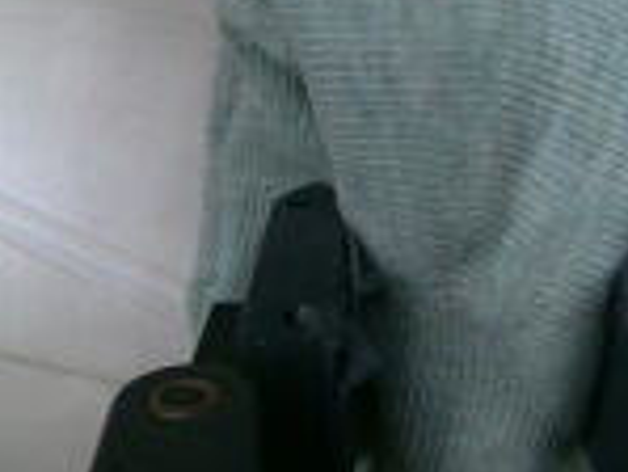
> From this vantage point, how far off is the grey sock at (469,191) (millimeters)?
91 mm
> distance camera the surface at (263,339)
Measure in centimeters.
7.9 cm
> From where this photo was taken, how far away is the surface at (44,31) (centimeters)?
24.8 cm
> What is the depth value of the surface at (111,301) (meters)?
0.248 m
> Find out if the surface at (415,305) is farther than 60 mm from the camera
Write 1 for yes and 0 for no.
1
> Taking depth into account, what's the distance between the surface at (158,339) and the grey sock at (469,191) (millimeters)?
168 mm
